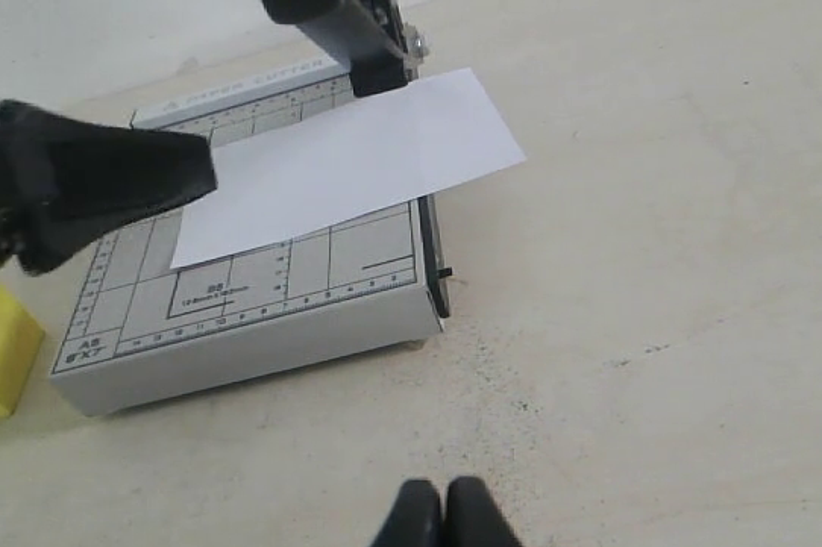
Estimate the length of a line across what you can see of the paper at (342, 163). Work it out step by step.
True size ≈ 17.6 cm
Opposite edges: (183, 217), (496, 112)
Size in pixels = √((496 − 183)² + (217 − 112)²) = 330 px
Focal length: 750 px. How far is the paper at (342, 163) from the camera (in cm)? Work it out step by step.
Depth = focal length × true size / size in pixels = 750 × 17.6 / 330 = 40.0 cm
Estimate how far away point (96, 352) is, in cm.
34.2
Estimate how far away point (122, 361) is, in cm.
33.5
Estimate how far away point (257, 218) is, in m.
0.381
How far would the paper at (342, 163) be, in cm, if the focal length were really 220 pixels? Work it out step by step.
Depth = focal length × true size / size in pixels = 220 × 17.6 / 330 = 11.7 cm
